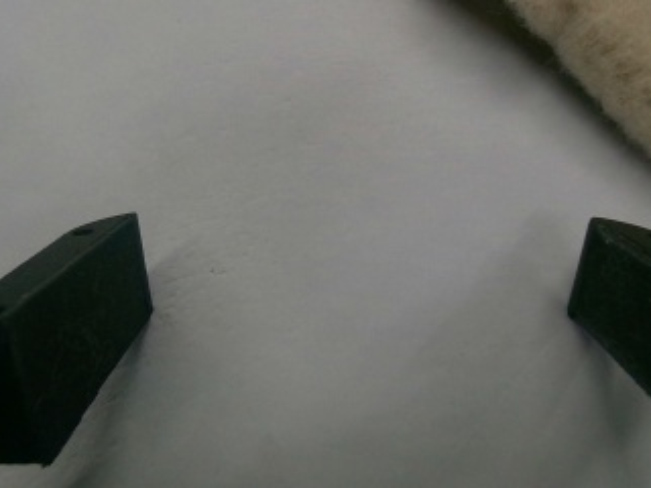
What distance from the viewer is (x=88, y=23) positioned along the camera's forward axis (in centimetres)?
13.3

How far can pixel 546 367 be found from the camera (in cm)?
9.3

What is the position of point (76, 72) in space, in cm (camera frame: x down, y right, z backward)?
(-4.9, -7.1, -12.5)

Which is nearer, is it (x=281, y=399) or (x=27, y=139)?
(x=281, y=399)

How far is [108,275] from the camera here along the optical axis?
0.075 meters

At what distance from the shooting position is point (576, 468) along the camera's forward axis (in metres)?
0.085

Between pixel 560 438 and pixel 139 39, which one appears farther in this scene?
pixel 139 39

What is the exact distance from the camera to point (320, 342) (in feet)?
0.312

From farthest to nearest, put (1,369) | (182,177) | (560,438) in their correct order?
(182,177)
(560,438)
(1,369)

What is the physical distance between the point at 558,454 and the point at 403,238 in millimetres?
55

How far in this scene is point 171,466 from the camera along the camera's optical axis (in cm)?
8.5

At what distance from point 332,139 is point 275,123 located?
0.016 metres

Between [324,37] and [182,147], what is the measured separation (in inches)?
2.17

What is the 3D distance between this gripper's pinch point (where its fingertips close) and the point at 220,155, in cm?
4.6

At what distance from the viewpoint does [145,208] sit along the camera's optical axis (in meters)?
0.108

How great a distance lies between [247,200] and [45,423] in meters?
0.063

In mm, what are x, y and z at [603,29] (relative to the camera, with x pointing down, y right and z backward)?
(-55, 71, -111)

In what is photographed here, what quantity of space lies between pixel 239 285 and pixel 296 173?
0.032m

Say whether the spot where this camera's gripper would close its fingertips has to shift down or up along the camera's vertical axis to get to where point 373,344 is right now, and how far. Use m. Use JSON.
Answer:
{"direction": "down", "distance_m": 0.020}

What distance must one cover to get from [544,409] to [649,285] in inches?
1.45

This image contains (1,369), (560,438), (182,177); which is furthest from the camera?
(182,177)

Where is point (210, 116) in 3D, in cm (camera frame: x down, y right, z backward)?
(-3.4, -3.1, -12.0)

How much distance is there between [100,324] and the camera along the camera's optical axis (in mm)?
73

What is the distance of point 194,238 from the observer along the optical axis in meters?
0.105

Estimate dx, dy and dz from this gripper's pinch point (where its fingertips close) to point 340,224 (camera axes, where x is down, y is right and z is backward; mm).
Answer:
(-7, -8, 5)

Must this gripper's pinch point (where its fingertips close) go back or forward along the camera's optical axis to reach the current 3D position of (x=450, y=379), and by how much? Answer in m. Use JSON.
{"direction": "back", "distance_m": 0.019}

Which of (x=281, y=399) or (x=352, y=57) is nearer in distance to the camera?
(x=281, y=399)
